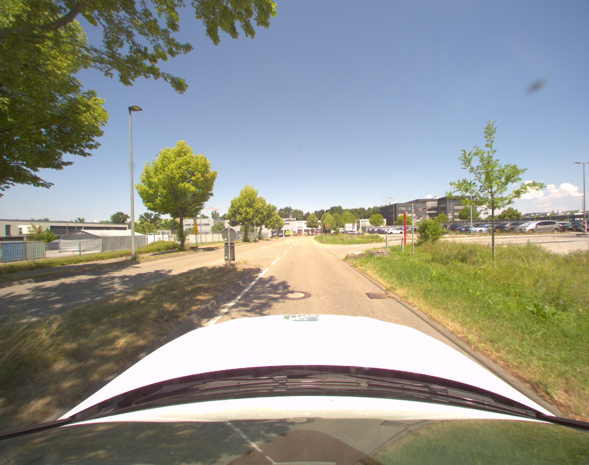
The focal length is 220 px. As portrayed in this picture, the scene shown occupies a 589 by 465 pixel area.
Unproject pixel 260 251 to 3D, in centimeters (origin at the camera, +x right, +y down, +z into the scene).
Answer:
(-334, 174, 1945)

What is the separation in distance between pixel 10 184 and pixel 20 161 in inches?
49.4

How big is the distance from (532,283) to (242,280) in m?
7.25

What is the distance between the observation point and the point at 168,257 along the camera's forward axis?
13647 mm

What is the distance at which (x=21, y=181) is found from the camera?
766cm

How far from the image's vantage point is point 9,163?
276 inches

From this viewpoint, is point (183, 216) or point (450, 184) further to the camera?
point (183, 216)

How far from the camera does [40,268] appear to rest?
10822mm

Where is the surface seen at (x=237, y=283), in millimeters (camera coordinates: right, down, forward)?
(-1735, 1484, 6282)

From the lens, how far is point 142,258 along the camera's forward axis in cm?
1189

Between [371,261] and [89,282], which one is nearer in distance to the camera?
[89,282]

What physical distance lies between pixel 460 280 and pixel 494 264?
139 cm

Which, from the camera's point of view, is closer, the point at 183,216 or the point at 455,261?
the point at 455,261

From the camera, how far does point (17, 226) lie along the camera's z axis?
196ft

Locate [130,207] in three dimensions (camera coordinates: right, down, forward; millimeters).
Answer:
(-8889, -1253, 11673)

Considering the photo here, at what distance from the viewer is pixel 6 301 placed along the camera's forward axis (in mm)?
4950

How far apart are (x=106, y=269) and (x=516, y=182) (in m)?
15.7

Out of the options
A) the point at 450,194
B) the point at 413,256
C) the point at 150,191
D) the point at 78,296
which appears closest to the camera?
the point at 78,296

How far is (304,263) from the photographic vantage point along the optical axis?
427 inches

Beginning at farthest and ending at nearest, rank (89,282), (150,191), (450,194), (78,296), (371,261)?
(150,191) → (371,261) → (450,194) → (89,282) → (78,296)

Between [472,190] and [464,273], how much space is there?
316 cm

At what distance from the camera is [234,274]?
7.37m

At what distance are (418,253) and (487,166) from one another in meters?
5.64
